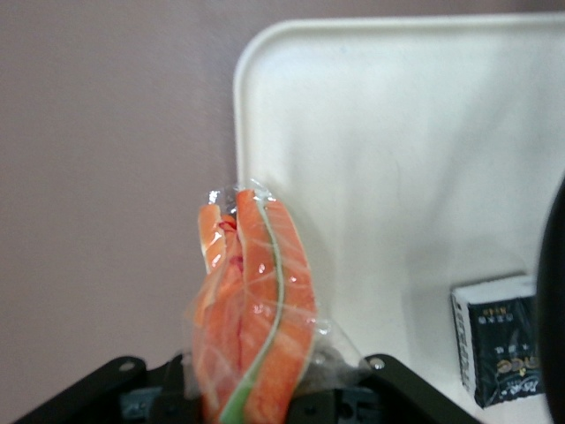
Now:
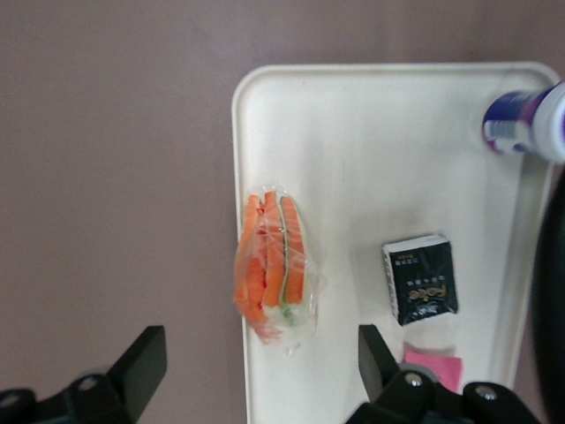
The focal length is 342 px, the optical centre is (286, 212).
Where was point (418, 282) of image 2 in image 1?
[511, 348]
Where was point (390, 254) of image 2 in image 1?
[469, 306]
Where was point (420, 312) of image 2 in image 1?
[512, 390]
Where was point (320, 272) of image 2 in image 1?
[359, 324]
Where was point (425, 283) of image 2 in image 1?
[524, 350]
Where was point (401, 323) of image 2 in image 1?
[480, 403]
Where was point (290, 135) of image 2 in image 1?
[320, 129]
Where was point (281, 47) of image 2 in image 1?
out of view
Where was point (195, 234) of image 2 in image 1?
[184, 270]
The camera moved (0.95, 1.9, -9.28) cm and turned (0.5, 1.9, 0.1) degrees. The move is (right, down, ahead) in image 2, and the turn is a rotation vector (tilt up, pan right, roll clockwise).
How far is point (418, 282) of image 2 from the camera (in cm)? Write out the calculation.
Same point in image 1: (511, 348)
Lens distortion: small
Corrected for the turn = (511, 348) rotated by (-0.5, -1.9, -0.1) degrees = (496, 348)
Parallax in x = 496 − 418 = 78 px
Pixels from centre = 496 − 286 = 210 px
Depth = (focal length × move right − pixels from centre × move ahead) / parallax = (342 × 0.95 − 210 × (-9.28)) / 78 = (324.9 − (-1948.8)) / 78 = 2273.7 / 78 = 29.1 cm
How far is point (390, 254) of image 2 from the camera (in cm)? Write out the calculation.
Same point in image 1: (469, 306)
Lens distortion: small
Corrected for the turn = (469, 306) rotated by (-0.5, -1.9, -0.1) degrees = (455, 307)
Parallax in x = 455 − 390 = 65 px
Pixels from centre = 455 − 286 = 169 px
Depth = (focal length × move right − pixels from centre × move ahead) / parallax = (342 × 0.95 − 169 × (-9.28)) / 65 = (324.9 − (-1568.32)) / 65 = 1893.22 / 65 = 29.1 cm
